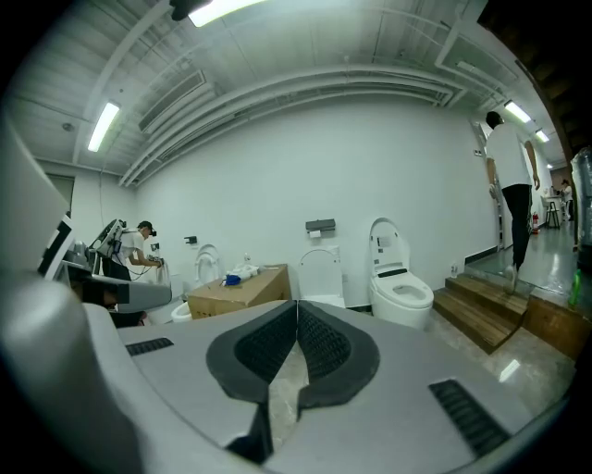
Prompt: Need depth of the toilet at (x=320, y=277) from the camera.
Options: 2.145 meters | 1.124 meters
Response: 1.124 meters

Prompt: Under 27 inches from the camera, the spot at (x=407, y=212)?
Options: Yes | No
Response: No

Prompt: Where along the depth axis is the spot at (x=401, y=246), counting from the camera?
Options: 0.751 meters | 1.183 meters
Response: 1.183 meters

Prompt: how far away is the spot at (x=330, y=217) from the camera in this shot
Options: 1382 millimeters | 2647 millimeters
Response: 1382 millimeters

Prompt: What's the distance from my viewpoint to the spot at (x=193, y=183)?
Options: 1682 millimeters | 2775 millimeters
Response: 1682 millimeters

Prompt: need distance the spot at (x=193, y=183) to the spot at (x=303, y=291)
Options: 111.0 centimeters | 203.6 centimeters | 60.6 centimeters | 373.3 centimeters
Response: 203.6 centimeters

